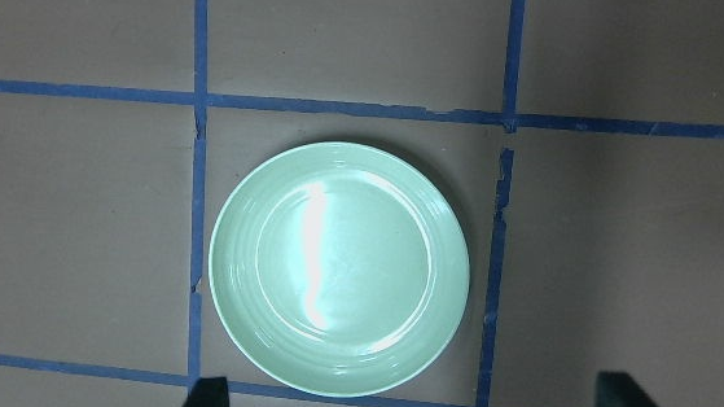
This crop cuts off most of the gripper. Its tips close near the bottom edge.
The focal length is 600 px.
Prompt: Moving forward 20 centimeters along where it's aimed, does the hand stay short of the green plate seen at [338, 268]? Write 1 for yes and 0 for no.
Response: 1

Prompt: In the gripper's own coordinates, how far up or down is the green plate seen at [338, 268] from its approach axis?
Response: down: 5.4 centimeters

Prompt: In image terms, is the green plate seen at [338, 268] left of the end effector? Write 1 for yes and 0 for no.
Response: 1

